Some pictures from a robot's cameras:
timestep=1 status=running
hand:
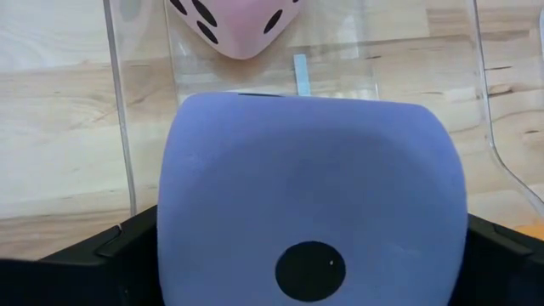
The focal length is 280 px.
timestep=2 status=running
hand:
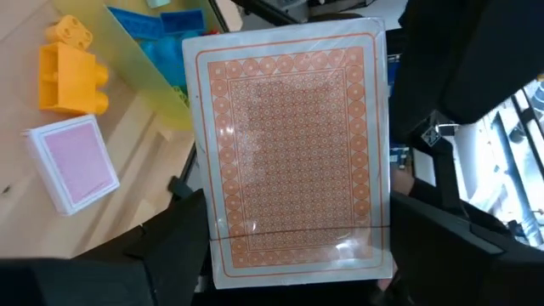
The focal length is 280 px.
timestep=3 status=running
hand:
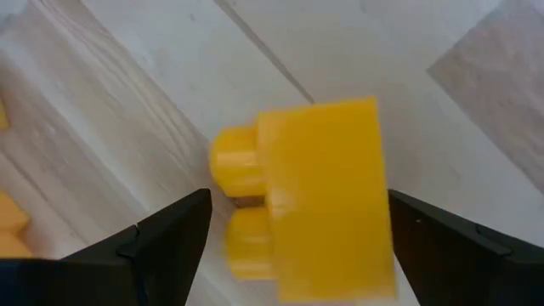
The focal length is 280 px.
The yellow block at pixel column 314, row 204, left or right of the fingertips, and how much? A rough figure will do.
3 millimeters right
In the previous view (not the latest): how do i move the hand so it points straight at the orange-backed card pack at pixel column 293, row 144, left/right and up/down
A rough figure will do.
3 millimeters left and 27 millimeters up
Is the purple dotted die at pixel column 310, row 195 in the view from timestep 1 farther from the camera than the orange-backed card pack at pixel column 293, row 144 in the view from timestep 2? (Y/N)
N
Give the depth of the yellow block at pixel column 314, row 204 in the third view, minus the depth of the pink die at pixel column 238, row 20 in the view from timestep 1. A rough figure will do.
-46 millimeters
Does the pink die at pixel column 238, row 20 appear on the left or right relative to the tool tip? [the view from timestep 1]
left
